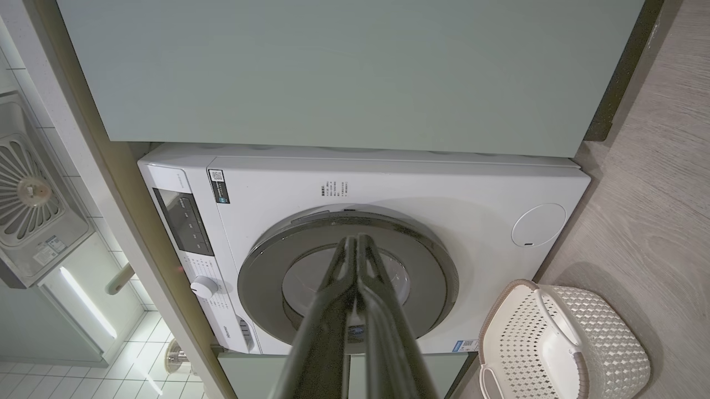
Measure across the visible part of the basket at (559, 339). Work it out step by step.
Physical span ~ 30.3 cm
Opposite edges: (478, 339), (637, 339)
Span in the image = 637 - 478 = 159 px
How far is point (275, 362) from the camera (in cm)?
79.4
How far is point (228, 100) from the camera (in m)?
0.395
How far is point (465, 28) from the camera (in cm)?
35.8
